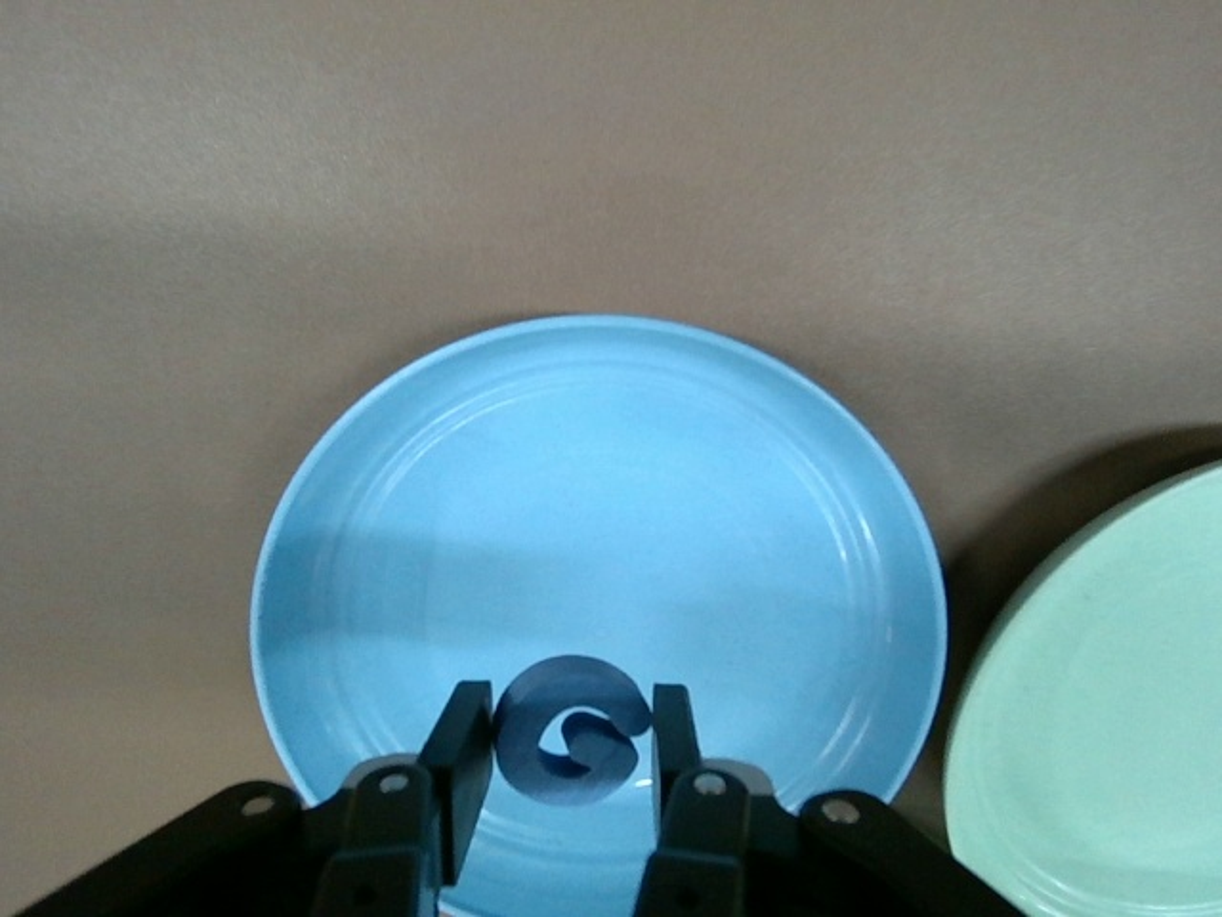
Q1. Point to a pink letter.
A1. not visible

